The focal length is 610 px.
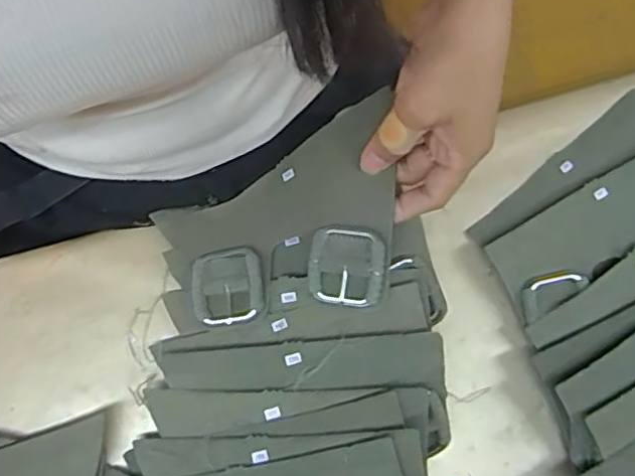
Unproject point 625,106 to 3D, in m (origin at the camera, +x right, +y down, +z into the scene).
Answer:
(0.216, -0.094, 0.433)

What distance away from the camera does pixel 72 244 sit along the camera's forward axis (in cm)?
39.7

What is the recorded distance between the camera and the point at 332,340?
1.162 ft

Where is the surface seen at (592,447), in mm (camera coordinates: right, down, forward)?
(151, 114, 355)

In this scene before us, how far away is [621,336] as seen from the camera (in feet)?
1.226

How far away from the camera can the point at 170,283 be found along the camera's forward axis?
0.392 meters

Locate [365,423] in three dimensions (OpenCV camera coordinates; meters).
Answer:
(0.025, 0.098, 0.337)

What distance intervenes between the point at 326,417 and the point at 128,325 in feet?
0.459

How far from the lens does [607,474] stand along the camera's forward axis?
0.349 metres

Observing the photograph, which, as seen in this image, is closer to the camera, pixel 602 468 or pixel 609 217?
pixel 602 468

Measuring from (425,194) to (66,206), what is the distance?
0.741ft

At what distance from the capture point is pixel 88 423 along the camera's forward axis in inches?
14.37

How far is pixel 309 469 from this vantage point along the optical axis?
332 mm

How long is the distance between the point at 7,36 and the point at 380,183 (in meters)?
0.228

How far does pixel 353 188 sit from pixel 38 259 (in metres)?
0.212

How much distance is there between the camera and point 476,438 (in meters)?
0.383

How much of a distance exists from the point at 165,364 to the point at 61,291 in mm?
91

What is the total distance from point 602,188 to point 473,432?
17.4 centimetres

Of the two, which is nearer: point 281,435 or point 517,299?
point 281,435

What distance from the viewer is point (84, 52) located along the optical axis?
0.195 meters
